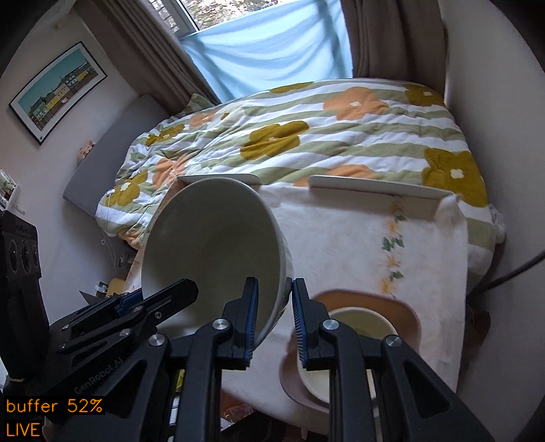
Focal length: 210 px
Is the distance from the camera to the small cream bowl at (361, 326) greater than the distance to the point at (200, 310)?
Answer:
yes
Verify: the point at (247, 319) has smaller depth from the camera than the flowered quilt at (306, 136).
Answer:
yes
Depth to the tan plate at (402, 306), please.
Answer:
about 7.3 in
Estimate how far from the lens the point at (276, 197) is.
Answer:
about 15.8 in
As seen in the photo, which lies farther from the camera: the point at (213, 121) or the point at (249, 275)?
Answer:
the point at (213, 121)
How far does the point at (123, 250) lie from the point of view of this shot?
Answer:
about 48.8 in
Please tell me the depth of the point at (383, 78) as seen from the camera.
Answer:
about 32.9 in
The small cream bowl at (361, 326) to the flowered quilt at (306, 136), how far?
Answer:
about 28.7 in
